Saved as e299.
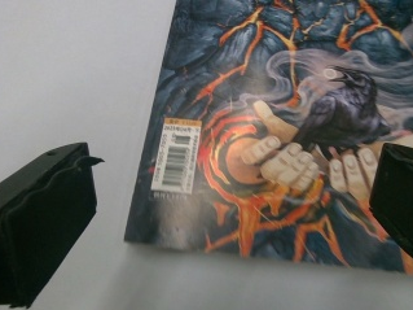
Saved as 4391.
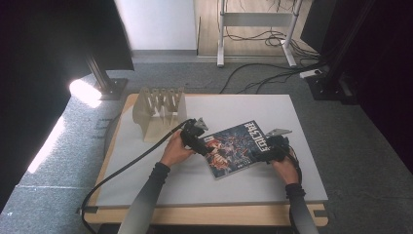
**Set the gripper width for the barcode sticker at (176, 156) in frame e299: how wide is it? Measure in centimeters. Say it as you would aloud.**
two centimetres

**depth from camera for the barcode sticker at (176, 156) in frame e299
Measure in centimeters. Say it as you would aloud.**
fourteen centimetres

